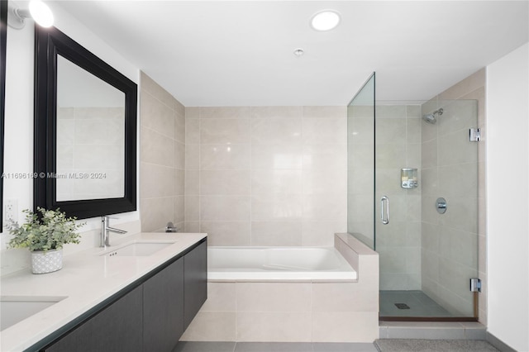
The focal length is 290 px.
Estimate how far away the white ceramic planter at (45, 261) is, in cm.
125.8
